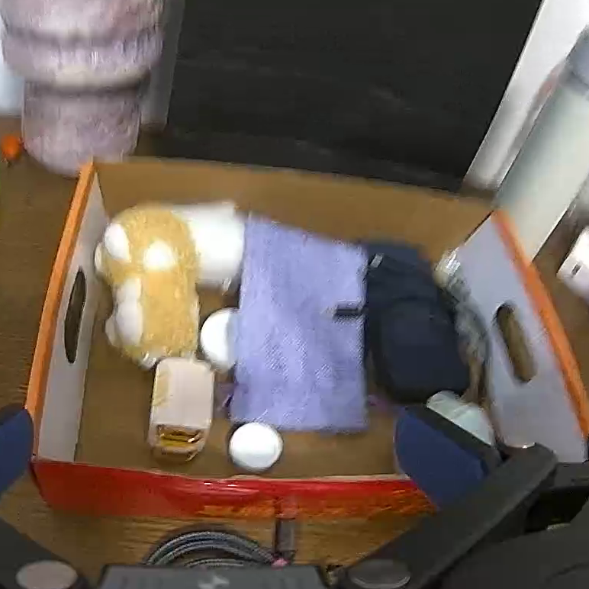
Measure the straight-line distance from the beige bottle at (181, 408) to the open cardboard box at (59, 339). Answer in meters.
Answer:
0.078
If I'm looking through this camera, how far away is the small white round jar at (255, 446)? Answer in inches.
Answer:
13.0
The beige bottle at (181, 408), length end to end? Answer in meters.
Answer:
0.059
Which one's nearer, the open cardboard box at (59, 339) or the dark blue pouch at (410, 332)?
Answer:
open cardboard box
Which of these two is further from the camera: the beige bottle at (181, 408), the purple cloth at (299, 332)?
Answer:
purple cloth
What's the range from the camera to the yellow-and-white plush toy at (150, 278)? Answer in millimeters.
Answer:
347
